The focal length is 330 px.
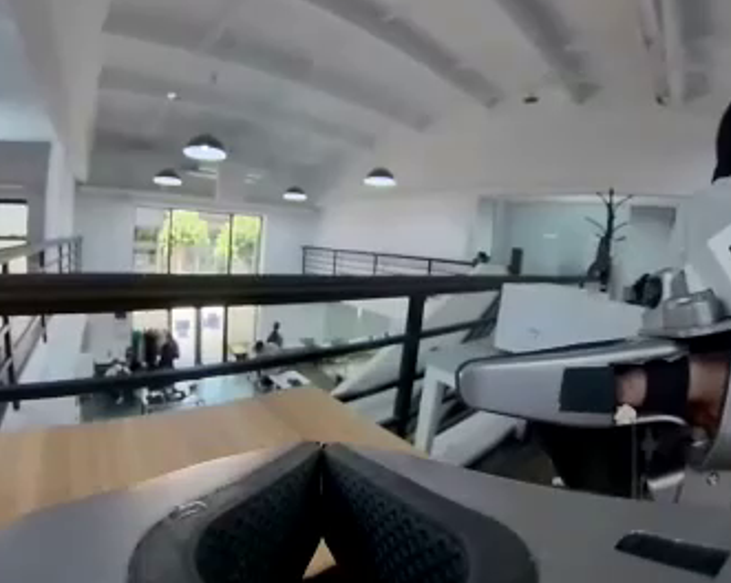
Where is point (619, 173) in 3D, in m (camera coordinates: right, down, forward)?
(3.639, -1.612, 4.103)

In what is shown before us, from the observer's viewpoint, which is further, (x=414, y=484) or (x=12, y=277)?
(x=12, y=277)

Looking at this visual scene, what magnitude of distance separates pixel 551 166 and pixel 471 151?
1.334 m

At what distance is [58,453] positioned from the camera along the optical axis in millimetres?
369

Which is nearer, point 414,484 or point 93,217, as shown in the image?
point 414,484

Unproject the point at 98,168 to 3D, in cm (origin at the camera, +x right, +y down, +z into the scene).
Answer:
(-471.3, -220.5, 460.4)

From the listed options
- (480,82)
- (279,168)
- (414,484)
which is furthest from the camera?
(279,168)

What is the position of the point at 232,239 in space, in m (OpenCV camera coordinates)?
(-2.599, -1.029, 6.194)

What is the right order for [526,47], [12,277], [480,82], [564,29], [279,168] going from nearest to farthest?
1. [12,277]
2. [564,29]
3. [526,47]
4. [480,82]
5. [279,168]

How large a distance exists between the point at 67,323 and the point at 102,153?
3.662 metres

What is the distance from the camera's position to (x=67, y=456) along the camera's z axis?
37.3 cm

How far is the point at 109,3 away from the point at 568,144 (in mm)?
6171

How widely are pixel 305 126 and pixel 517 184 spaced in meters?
3.695

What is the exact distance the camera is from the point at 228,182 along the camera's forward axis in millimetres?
6047

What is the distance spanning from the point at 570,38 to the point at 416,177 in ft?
11.210

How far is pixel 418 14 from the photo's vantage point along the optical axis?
9.971ft

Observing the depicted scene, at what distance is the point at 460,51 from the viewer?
147.06 inches

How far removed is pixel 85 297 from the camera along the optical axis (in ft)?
1.675

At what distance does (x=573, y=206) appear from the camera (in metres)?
5.101

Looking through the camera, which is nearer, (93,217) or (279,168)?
(93,217)

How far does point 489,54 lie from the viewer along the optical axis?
3.689m

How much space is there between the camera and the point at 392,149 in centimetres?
627.3

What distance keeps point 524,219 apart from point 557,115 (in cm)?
180.2
